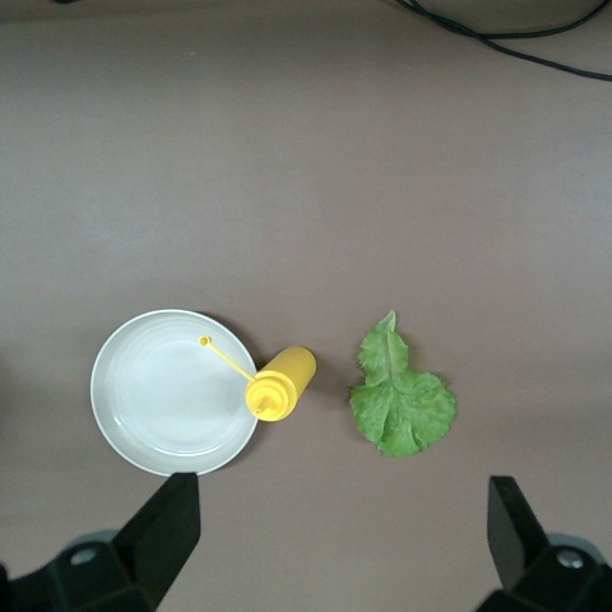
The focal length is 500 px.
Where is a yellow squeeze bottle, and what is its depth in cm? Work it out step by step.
Pixel: (279, 383)
Edge pixels: (264, 366), (298, 399)
Size in the image = √((298 - 264)² + (399 - 366)²) = 47 px
Physical size ≈ 4.4 cm
Depth = focal length × physical size / size in the image = 500 × 4.4 / 47 = 46.8 cm
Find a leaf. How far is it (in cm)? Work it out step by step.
Pixel: (404, 408)
Edge pixels: (360, 348), (429, 444)
Size in the image = √((429 - 360)² + (444 - 348)²) = 118 px
Physical size ≈ 14.0 cm
Depth = focal length × physical size / size in the image = 500 × 14.0 / 118 = 59.3 cm
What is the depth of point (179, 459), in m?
0.584
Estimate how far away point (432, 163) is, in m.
0.564
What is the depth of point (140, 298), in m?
0.582
